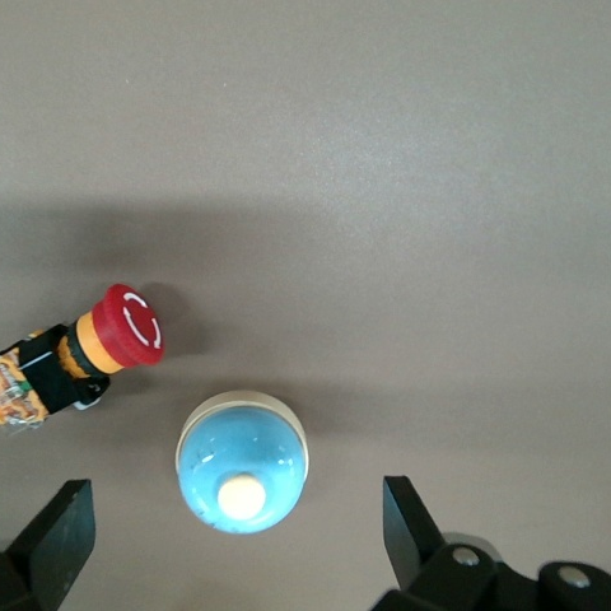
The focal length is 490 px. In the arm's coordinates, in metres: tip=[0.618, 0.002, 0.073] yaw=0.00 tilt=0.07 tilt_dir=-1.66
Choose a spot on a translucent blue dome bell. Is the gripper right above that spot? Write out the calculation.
Translucent blue dome bell: pixel (243, 442)
Spot straight below the gripper: (245, 417)
Error right in the picture ≈ -0.001 m
Error up in the picture ≈ -0.008 m
Picture right, in the arm's axes = (cos(yaw), sin(yaw)) = (cos(0.00), sin(0.00)) = (1.000, 0.000)
Picture up, in the arm's axes = (-sin(yaw), cos(yaw)) = (0.000, 1.000)
Move = error right · picture right + error up · picture up = -0.001 · (1.000, 0.000) + (-0.008) · (0.000, 1.000) = (-0.001, -0.008) m
New position = tip + move = (0.618, 0.002) + (-0.001, -0.008) = (0.617, -0.006) m
Length of the move = √((-0.001)² + (-0.008)²) = 0.008 m
Lined up (within 0.02 m)? 0.008 < 0.02, so yes
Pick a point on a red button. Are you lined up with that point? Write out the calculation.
Red button: pixel (127, 327)
Spot straight below the gripper: (245, 417)
Error right in the picture ≈ -0.047 m
Error up in the picture ≈ 0.044 m
Picture right, in the arm's axes = (cos(yaw), sin(yaw)) = (cos(0.00), sin(0.00)) = (1.000, 0.000)
Picture up, in the arm's axes = (-sin(yaw), cos(yaw)) = (0.000, 1.000)
Move = error right · picture right + error up · picture up = -0.047 · (1.000, 0.000) + 0.044 · (0.000, 1.000) = (-0.047, 0.044) m
New position = tip + move = (0.618, 0.002) + (-0.047, 0.044) = (0.571, 0.046) m
Length of the move = √((-0.047)² + 0.044²) = 0.064 m
Lined up (within 0.02 m)? 0.064 ≥ 0.02, so no
